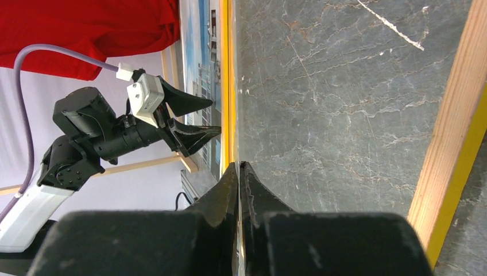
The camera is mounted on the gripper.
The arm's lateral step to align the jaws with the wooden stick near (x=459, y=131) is 11.4cm to the right.
